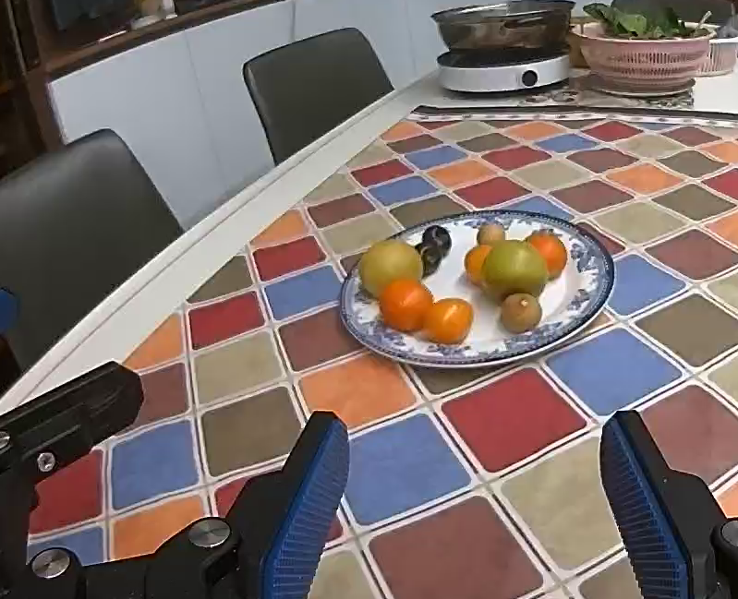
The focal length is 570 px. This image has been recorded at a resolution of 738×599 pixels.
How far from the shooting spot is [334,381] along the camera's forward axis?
0.39 m

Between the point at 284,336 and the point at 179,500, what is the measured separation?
0.17m

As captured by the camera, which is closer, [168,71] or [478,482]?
[478,482]

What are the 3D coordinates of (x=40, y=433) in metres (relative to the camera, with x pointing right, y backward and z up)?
(-0.080, -0.118, -0.032)

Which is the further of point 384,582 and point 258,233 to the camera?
point 258,233

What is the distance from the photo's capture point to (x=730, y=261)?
400mm

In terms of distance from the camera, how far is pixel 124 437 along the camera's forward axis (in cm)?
38.6

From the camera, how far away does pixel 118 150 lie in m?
0.96

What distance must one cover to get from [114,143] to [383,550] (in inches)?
36.46

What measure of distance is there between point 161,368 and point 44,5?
4.256 feet

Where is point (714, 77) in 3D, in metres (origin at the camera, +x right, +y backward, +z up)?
(0.634, -0.864, 0.418)

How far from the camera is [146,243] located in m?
0.98

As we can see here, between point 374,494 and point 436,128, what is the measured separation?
25.11 inches

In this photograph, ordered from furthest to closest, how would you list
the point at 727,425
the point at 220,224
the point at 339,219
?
the point at 220,224 > the point at 339,219 > the point at 727,425

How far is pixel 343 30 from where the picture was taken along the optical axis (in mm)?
1168

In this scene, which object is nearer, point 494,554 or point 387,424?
point 494,554

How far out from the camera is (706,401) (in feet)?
0.97

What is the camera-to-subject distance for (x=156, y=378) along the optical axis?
440 millimetres

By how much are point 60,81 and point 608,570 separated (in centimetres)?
115.2

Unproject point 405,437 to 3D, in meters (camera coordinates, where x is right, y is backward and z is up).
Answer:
(0.020, -0.337, -0.083)

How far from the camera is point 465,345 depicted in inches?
15.00

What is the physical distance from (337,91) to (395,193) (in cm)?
57.8

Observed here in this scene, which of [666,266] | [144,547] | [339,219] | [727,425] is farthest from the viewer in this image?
[339,219]
